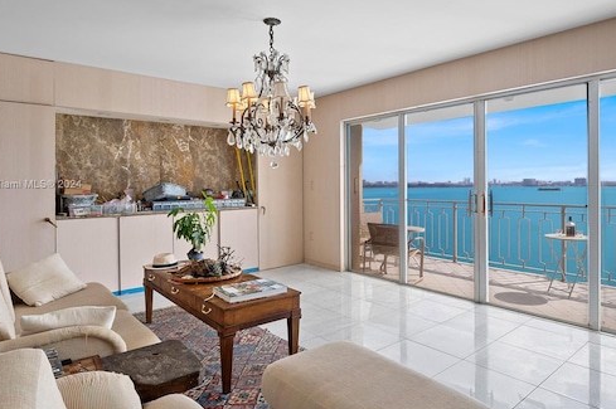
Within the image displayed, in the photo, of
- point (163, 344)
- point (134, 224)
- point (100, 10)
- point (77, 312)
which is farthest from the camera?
point (134, 224)

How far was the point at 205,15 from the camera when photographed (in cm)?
310

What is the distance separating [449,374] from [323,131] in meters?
4.08

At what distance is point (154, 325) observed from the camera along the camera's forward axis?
3792 millimetres

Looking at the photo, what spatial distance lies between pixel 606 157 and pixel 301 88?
8.97 feet

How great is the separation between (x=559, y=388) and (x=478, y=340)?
796 mm

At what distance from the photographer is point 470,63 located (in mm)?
4070

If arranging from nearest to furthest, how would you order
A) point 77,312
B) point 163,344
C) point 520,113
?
1. point 163,344
2. point 77,312
3. point 520,113

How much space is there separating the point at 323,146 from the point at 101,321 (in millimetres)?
4315

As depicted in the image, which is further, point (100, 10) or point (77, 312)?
point (100, 10)

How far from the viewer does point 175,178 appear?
5.72m

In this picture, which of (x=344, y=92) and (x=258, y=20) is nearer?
(x=258, y=20)

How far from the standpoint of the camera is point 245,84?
3.26m

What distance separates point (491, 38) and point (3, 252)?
517cm

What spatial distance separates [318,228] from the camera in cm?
625

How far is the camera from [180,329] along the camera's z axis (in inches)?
145

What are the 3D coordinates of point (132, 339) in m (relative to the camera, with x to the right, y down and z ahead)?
(-0.99, 0.76, 2.34)

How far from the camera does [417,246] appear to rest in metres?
5.31

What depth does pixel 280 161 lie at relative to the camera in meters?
6.20

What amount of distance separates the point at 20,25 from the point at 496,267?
5.42 metres

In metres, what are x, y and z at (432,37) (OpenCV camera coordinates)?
(1.14, -1.53, 3.51)

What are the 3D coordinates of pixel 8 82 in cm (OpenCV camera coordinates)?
(-302, -124, 408)

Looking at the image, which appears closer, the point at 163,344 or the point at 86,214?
the point at 163,344
